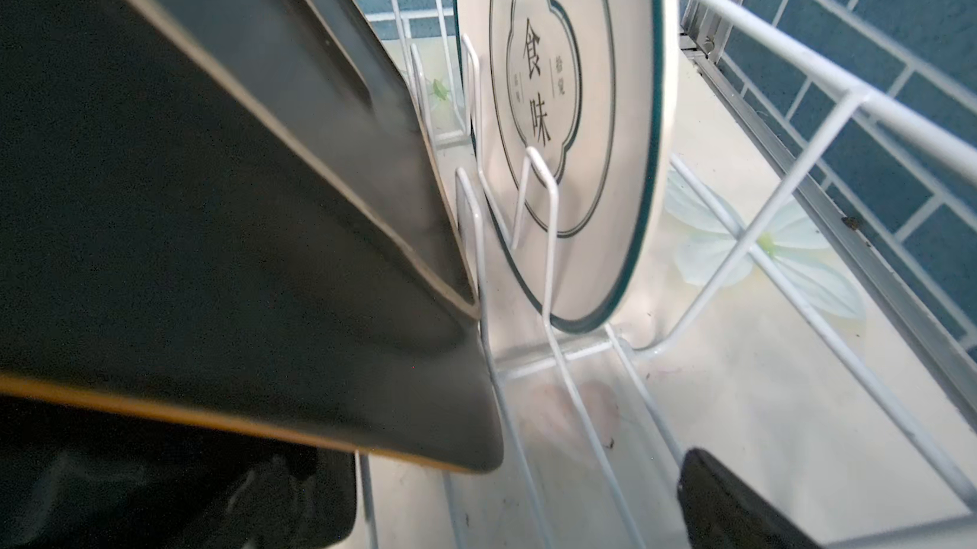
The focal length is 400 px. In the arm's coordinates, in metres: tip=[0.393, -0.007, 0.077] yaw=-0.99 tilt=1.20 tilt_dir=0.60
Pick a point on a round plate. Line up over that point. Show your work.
Round plate: at (570, 89)
Going straight down, the gripper lands at: (482, 527)
Error right in the image ≈ 0.033 m
Error up in the image ≈ 0.100 m
Image right, in the arm's axes = (cos(yaw), sin(yaw)) = (cos(-0.99), sin(-0.99)) = (0.549, -0.836)
Image up, in the arm's axes = (-sin(yaw), cos(yaw)) = (0.836, 0.549)
Move = error right * image right + error up * image up = 0.033 * (0.549, -0.836) + 0.100 * (0.836, 0.549) = (0.102, 0.027) m
Target = tip + move = (0.393, -0.007) + (0.102, 0.027) = (0.495, 0.020) m
Distance to move = sqrt(0.102^2 + 0.027^2) = 0.106 m
Lined up before the move (within 0.02 m)? 0.106 >= 0.02, so no
